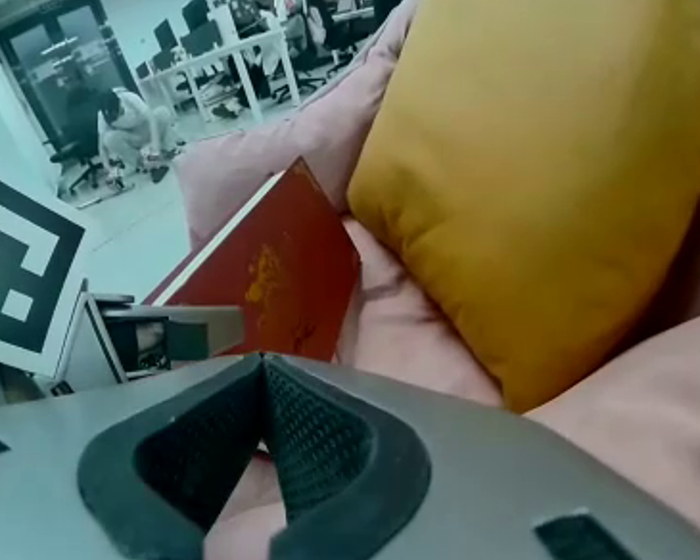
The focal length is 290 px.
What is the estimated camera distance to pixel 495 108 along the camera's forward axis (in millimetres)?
196

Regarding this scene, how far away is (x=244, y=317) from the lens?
0.672 ft

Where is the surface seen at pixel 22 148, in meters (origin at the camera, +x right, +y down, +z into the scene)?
(-2.746, -1.016, 1.278)

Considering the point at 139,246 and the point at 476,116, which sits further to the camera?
the point at 139,246

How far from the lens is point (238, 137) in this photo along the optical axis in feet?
1.222

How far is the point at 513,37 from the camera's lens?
0.571 feet

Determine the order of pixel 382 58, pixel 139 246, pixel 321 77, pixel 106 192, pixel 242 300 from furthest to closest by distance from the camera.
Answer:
pixel 321 77, pixel 106 192, pixel 139 246, pixel 382 58, pixel 242 300

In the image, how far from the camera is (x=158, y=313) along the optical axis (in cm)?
12.8

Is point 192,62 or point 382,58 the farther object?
point 192,62

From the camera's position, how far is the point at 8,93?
4.134ft

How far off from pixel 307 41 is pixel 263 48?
0.450m

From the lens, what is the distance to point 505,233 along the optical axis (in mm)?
205

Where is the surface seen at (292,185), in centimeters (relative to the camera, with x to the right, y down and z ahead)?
(-5.9, -10.1, 29.5)

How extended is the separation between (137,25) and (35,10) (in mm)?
1665

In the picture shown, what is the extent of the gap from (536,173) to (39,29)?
18.518ft

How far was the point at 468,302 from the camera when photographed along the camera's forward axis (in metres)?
0.251

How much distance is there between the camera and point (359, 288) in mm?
399

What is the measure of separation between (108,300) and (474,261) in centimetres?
24.6

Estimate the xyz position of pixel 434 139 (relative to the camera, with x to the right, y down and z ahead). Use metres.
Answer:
(0.083, -0.125, 0.252)

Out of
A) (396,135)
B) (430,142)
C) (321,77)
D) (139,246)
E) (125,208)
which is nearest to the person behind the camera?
(430,142)

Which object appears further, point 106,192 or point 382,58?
point 106,192

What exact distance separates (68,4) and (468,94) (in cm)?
562.6

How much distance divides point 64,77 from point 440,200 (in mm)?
5357
